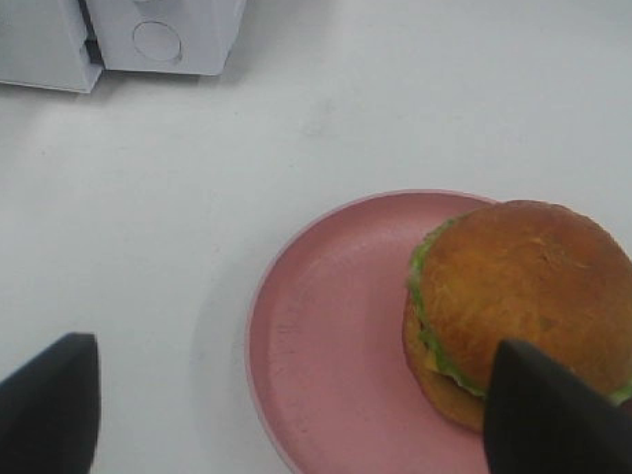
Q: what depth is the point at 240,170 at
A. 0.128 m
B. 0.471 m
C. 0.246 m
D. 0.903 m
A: B. 0.471 m
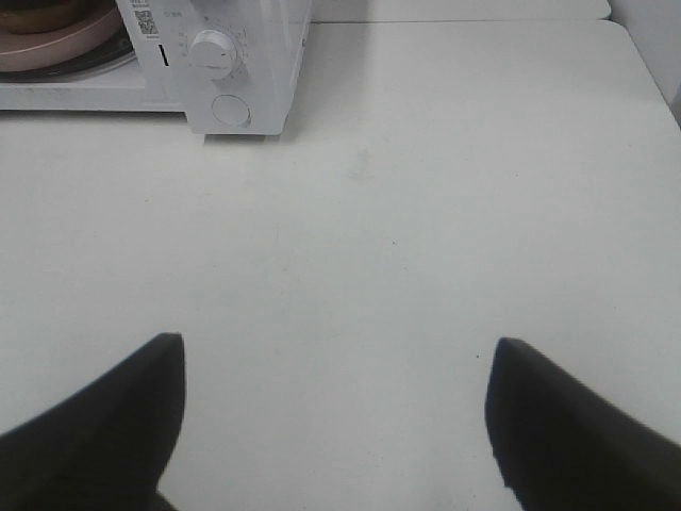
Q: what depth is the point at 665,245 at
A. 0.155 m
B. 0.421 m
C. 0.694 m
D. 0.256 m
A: B. 0.421 m
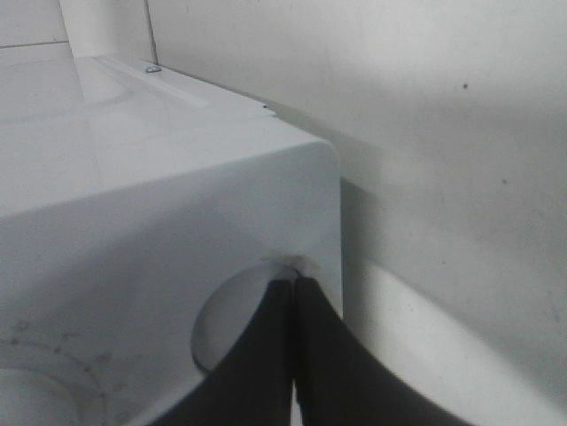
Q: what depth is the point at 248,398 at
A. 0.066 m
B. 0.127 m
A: A. 0.066 m
